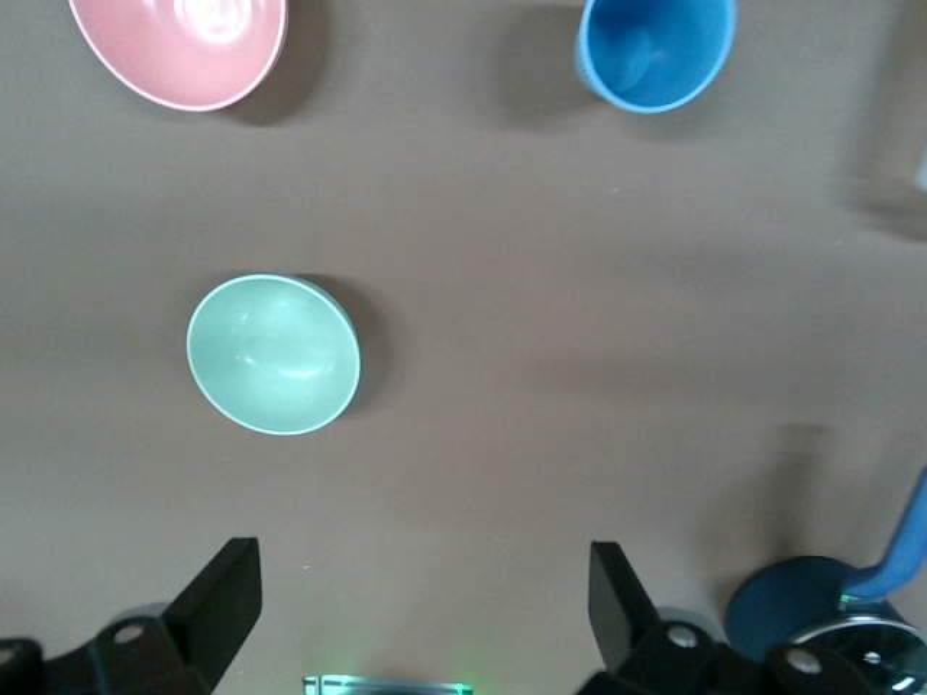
width of the green bowl at (271, 343) less than 27 cm?
Yes

Should the blue bowl at (648, 54) go left or right if it is to be horizontally centred in this photo?
left

Would a person carrying the green bowl at (271, 343) over to the blue bowl at (648, 54) have to move it toward the right or the left side of the photo?
right

Which way, up or down in the image, would the green bowl at (271, 343) have to slide to end up at the blue bowl at (648, 54)?
up

